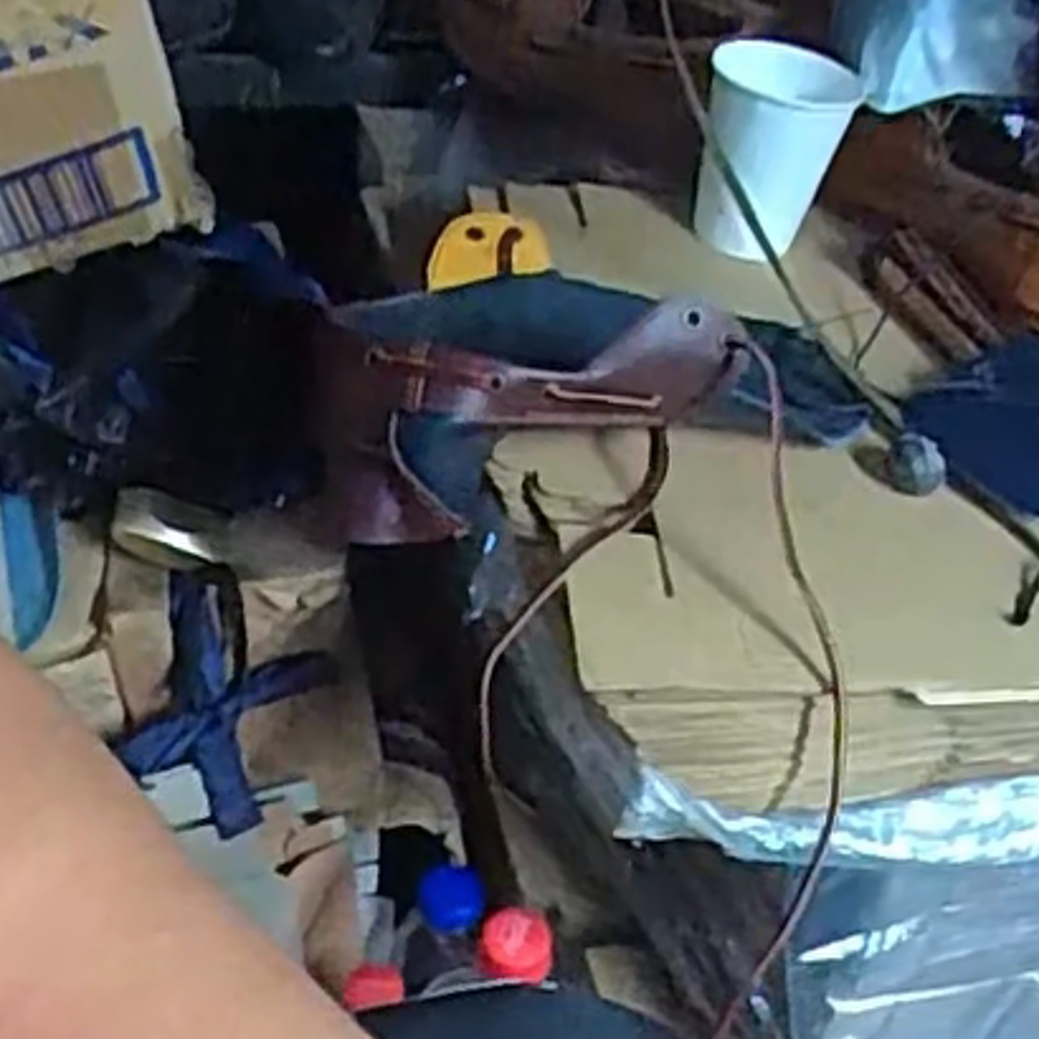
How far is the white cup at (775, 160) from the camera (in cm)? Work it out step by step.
Endpoints: (762, 38), (762, 262)
Physical size ≈ 11.0 cm
Size in the image = 262 - 38 = 224 px
Focal length ≈ 1450 px
Distance = focal length * physical size / size in the image = 1450 * 11.0 / 224 = 71.2 cm
